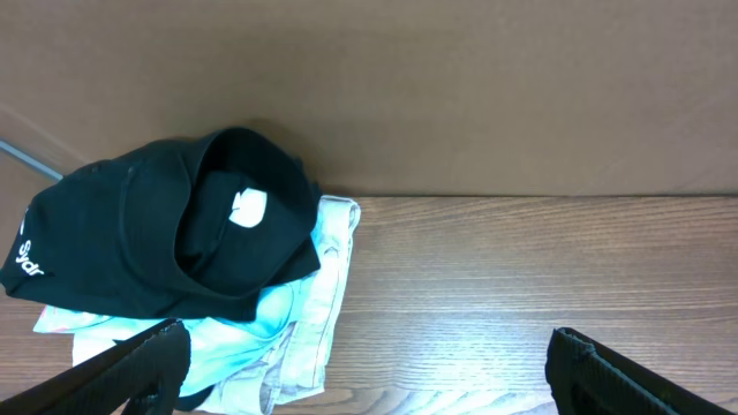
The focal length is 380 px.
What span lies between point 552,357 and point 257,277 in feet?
0.757

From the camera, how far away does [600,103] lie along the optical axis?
0.336 meters

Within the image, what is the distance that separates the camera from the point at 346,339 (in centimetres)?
45.9

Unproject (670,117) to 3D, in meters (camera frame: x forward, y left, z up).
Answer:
(0.351, -0.284, 0.086)

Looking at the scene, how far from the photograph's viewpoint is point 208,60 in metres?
0.305

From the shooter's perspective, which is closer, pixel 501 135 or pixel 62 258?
pixel 62 258

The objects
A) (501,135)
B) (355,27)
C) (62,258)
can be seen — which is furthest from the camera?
(501,135)

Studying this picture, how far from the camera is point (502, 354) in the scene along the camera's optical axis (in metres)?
0.448

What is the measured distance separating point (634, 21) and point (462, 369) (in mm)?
376

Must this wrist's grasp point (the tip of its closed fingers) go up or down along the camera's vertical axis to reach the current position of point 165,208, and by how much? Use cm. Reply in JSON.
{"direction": "up", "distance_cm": 3.4}

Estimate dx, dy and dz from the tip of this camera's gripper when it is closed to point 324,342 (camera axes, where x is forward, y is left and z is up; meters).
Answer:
(0.267, 0.044, -0.097)

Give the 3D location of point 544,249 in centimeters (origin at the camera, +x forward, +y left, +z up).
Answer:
(50.5, -23.6, -5.6)

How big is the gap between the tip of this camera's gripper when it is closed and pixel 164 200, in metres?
0.243

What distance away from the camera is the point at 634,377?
0.067m

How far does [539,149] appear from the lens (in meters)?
0.411

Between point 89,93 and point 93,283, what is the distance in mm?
186

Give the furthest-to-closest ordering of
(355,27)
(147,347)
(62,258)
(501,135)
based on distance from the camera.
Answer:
(501,135) → (62,258) → (355,27) → (147,347)

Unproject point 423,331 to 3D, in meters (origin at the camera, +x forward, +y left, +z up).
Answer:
(0.461, -0.065, -0.152)

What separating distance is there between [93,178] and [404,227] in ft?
1.167

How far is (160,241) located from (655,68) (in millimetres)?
401

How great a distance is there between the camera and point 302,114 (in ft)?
1.216

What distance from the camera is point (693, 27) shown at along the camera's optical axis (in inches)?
10.19

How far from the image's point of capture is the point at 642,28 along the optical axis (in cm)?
26.0

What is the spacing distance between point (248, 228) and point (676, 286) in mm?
531

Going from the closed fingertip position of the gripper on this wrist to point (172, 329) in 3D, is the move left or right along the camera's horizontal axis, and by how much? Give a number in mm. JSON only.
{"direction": "left", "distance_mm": 46}

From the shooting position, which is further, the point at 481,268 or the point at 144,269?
the point at 481,268

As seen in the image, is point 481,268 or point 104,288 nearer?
point 104,288
